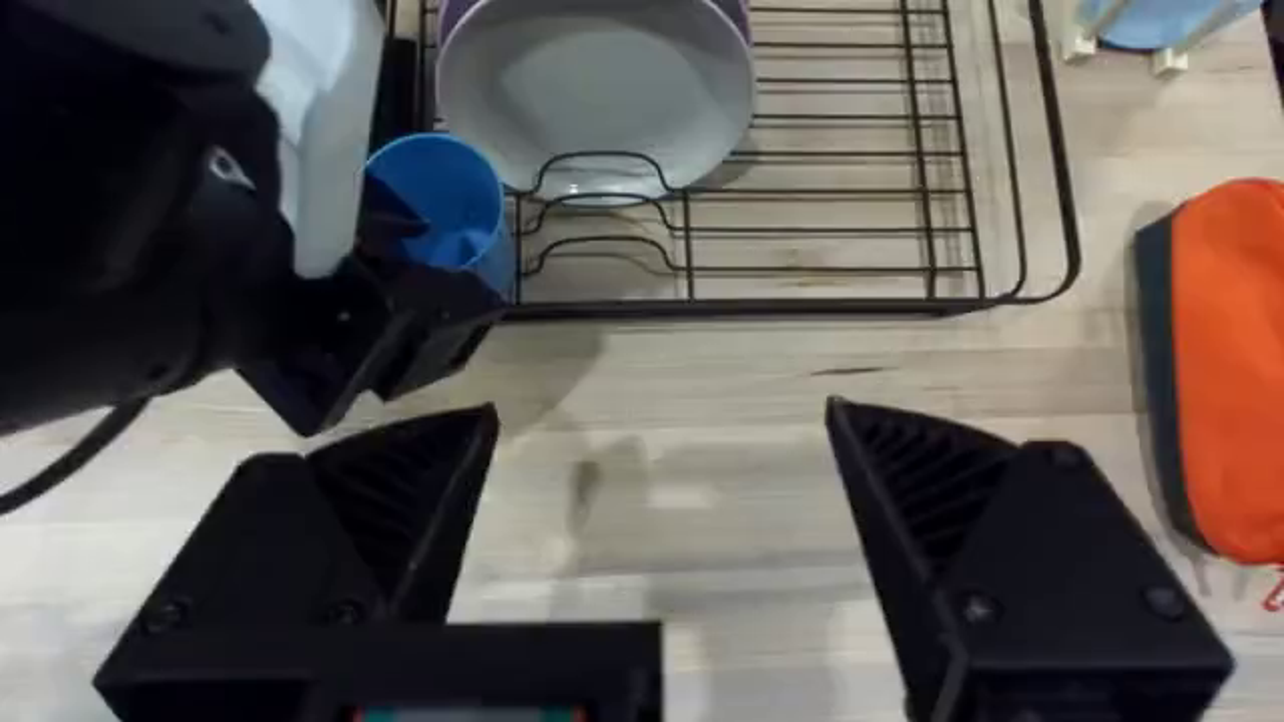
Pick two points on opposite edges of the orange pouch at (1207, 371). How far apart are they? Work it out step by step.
Actual span: about 22.0 cm
Edge pixels: (1207, 191), (1207, 552)
Apparent span = 552 - 191 = 361 px
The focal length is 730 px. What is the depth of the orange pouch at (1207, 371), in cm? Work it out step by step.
Distance = focal length * actual span / apparent span = 730 * 22.0 / 361 = 44.5 cm
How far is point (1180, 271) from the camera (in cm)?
45.1
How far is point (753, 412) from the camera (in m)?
0.47
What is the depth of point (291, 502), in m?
0.13
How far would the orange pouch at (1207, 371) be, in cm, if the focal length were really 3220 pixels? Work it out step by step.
Distance = focal length * actual span / apparent span = 3220 * 22.0 / 361 = 196.2 cm
